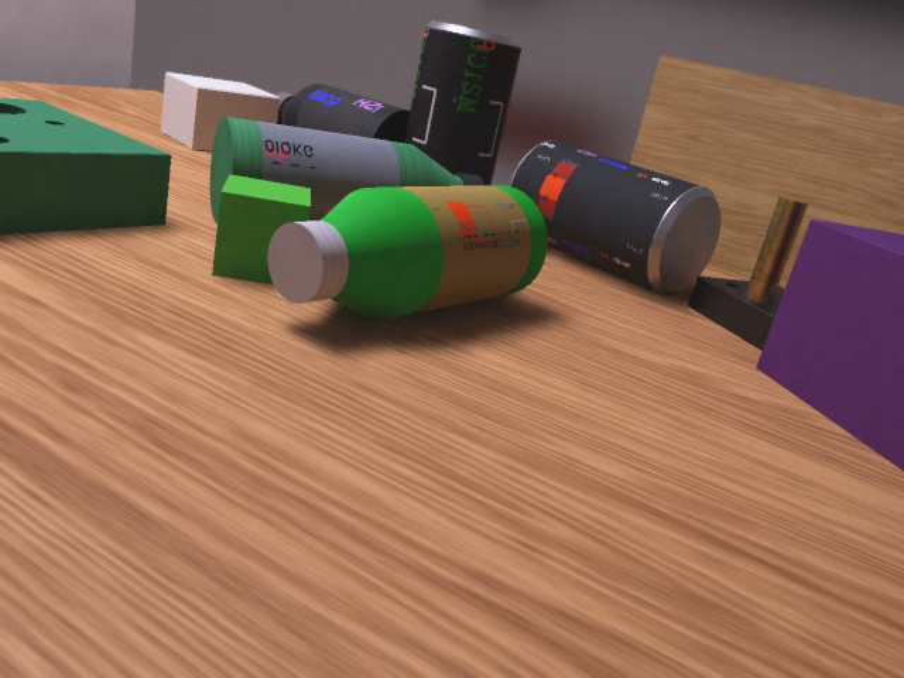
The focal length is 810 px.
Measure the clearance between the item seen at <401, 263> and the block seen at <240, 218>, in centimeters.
0.9
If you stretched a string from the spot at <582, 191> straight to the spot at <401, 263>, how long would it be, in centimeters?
20.6
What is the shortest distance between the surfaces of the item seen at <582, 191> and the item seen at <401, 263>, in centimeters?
8.9
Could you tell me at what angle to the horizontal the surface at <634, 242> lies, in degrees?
84
